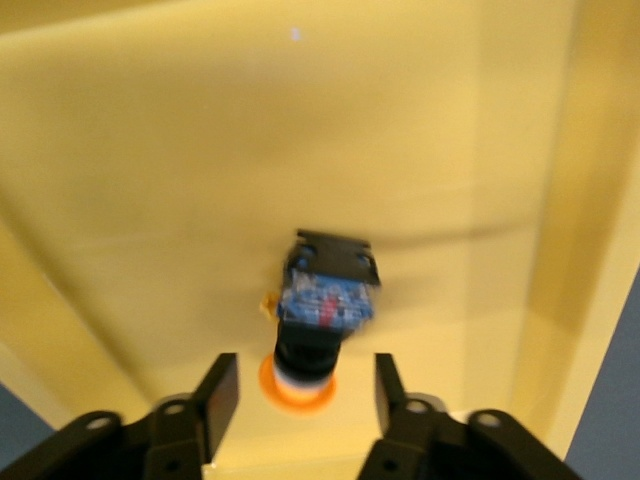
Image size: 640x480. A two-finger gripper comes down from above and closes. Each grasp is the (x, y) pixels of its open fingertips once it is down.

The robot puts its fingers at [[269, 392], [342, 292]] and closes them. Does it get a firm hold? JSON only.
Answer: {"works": false, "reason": "finger_hits_object"}

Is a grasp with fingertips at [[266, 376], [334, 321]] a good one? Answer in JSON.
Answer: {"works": false, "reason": "finger_hits_object"}

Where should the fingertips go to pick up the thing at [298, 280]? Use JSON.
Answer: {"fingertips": [[234, 306], [376, 330]]}

